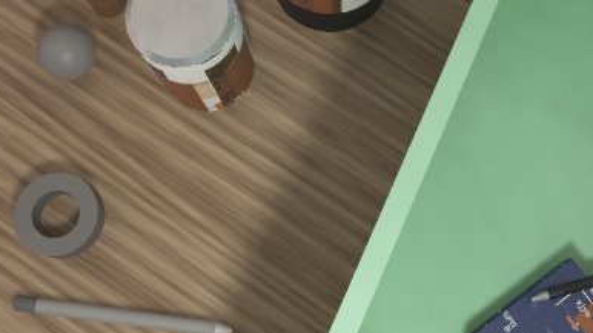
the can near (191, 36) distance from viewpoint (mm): 544
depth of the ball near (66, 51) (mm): 635
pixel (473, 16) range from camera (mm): 435
